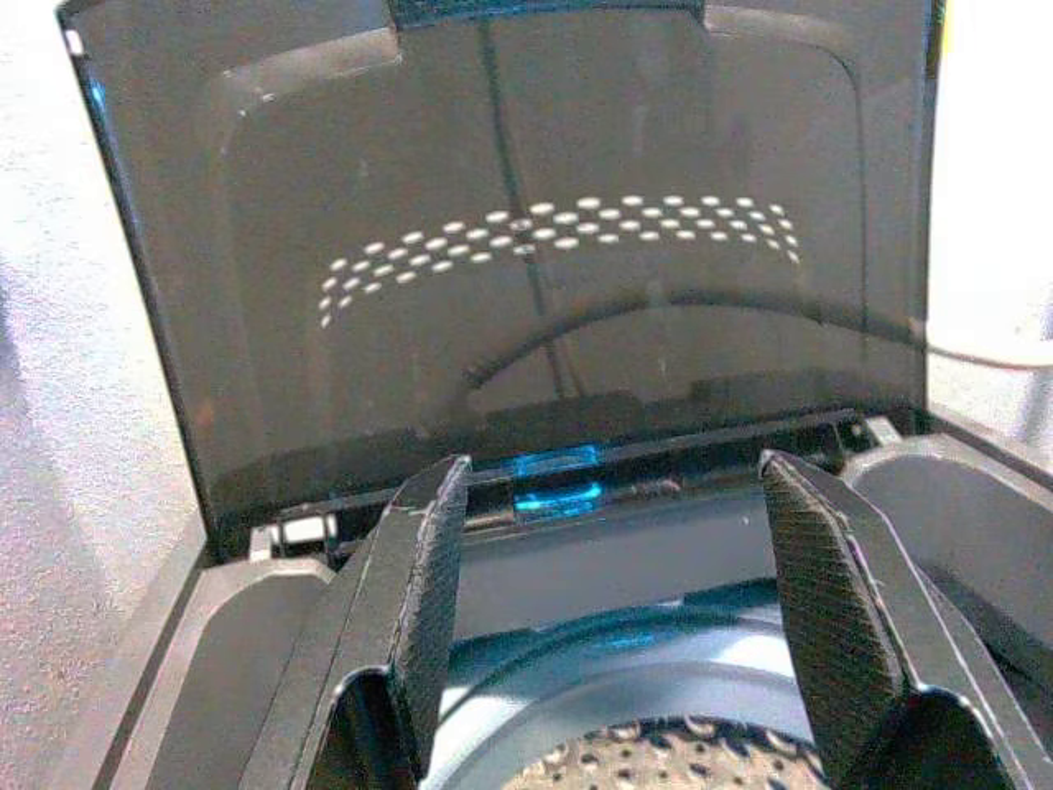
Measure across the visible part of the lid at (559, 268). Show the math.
Real size ≈ 42.5 cm
Opposite edges: (137, 268), (925, 268)
Apparent size = 925 - 137 = 788 px
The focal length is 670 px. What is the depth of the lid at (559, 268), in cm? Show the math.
Depth = focal length * real size / apparent size = 670 * 42.5 / 788 = 36.1 cm
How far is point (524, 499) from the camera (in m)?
0.373
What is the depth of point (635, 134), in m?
0.338
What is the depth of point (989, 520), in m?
0.349
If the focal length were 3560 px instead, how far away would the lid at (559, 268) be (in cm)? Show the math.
Depth = focal length * real size / apparent size = 3560 * 42.5 / 788 = 192.0 cm
